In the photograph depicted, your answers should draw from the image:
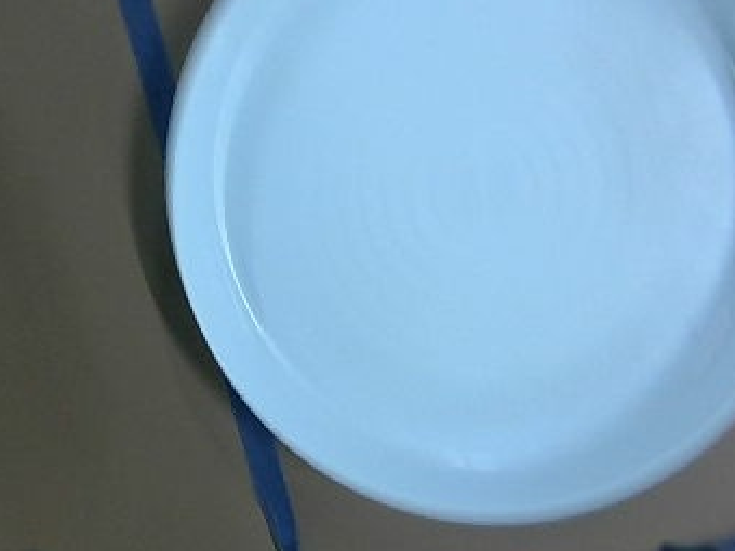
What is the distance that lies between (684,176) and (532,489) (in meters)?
0.107

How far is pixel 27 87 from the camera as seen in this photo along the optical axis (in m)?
0.299

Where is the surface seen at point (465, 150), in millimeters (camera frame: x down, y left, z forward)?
(-39, -30, 309)

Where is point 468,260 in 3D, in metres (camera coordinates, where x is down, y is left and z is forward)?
(-0.005, -0.031, 0.315)

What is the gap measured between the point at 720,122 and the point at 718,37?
0.083 feet

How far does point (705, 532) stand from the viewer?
0.337 metres

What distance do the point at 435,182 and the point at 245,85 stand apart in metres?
0.066

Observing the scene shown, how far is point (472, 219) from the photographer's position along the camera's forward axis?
313 millimetres

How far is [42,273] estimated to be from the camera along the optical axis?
308 millimetres

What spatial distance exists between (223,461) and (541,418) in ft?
0.332

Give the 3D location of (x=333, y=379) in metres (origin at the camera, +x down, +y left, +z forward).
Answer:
(0.032, 0.011, 0.316)

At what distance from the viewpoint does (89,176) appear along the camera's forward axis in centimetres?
30.4

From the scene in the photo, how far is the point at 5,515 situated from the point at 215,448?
7.2 centimetres

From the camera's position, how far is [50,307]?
310 millimetres

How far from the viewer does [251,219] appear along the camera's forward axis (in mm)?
307

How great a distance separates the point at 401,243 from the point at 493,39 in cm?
6.8

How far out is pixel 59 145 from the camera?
0.302 meters

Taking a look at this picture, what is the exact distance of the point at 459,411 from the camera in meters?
0.321
